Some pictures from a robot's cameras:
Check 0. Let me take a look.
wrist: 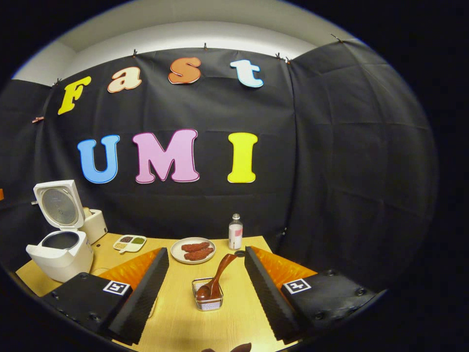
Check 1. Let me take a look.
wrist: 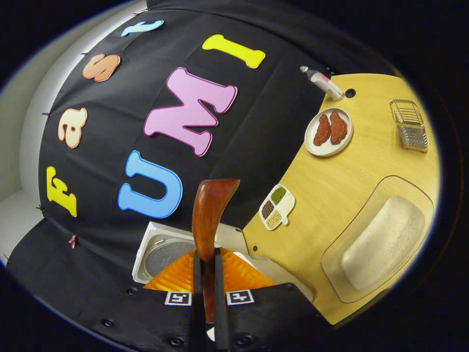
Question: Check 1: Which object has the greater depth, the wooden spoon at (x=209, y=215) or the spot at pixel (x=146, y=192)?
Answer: The spot at pixel (x=146, y=192)

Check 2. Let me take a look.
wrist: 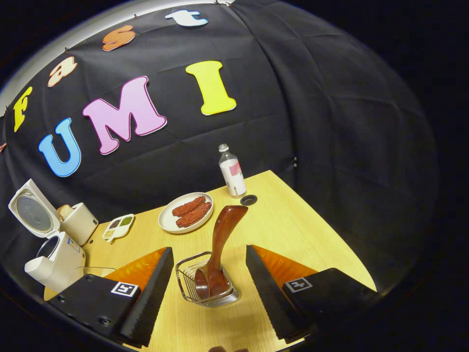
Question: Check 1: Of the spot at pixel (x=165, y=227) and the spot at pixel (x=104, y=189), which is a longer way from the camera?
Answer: The spot at pixel (x=104, y=189)

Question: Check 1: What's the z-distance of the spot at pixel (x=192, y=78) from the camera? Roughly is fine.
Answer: About 50 centimeters

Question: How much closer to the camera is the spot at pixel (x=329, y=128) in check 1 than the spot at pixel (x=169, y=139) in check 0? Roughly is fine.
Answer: 30 centimeters

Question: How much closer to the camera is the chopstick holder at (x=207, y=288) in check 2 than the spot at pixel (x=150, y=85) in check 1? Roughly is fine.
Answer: 33 centimeters

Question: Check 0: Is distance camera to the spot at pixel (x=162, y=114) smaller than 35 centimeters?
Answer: No

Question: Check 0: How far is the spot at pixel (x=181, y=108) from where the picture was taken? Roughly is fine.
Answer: About 72 centimeters

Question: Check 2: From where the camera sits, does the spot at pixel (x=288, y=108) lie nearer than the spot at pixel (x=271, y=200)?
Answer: No

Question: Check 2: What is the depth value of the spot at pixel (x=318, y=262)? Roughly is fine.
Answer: About 22 centimeters

